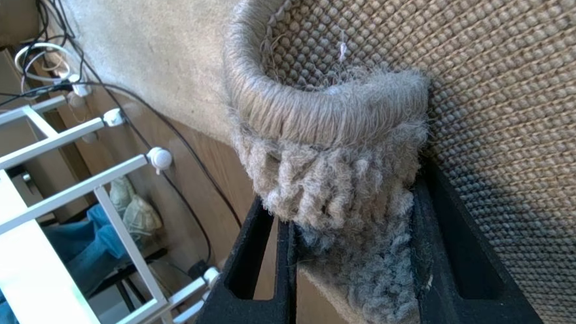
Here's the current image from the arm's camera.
Say whether the white rack located at (25,263) sits closer to the lens than point (187,84) does. Yes or no?

no

Say whether point (116,25) sits closer to the lens than point (7,258) does. Yes or no?

yes

Say whether point (194,80) sits closer to the lens than point (73,311) does. Yes or no?

yes

Say whether point (205,52) sits closer to the lens than point (103,49) does. Yes or no?

yes

Estimate, in the real 3D scene, the distance from point (7,258) to the white rack located at (25,263).

0.041 meters

